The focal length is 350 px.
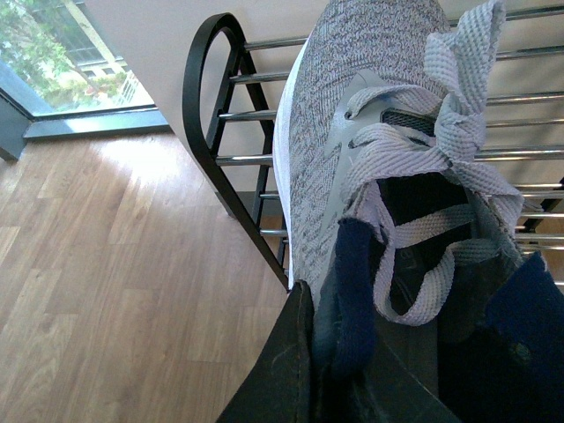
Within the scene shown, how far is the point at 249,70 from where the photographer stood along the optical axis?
0.398m

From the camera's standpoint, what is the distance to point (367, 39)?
0.144 m

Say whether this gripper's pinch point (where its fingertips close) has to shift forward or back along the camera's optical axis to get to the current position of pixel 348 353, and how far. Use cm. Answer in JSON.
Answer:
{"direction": "back", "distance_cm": 3.7}

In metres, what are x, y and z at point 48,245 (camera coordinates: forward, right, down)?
(0.992, -0.662, 0.084)

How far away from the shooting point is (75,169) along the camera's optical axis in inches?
44.63

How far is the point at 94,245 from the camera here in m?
0.957

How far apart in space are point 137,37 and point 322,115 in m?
0.401

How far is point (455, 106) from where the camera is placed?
0.088 m

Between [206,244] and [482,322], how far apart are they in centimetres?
81.8

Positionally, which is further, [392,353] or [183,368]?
[183,368]

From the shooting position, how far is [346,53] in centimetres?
14.2

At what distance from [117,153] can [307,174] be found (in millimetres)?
1161

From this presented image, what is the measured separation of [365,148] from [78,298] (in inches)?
38.73

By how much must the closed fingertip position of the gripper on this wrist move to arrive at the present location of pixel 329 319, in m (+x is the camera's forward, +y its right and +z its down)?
(-0.030, 0.001, 0.000)

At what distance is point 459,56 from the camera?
85mm

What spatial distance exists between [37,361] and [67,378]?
102 millimetres

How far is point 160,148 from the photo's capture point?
3.604 feet

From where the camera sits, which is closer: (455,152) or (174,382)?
(455,152)

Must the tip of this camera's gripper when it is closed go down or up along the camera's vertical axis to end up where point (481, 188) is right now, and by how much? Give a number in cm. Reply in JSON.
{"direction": "up", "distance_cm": 2.9}

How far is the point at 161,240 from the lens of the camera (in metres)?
0.921

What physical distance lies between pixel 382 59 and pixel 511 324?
0.332 feet

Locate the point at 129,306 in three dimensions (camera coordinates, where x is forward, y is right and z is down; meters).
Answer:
(0.842, -0.365, 0.217)

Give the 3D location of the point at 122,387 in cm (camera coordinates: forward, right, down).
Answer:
(74.9, -34.3, 36.8)

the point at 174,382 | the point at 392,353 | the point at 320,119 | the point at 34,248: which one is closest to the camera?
the point at 392,353

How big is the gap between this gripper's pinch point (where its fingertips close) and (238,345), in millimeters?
694

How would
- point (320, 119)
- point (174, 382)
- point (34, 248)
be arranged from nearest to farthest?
point (320, 119), point (174, 382), point (34, 248)

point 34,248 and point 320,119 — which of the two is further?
point 34,248
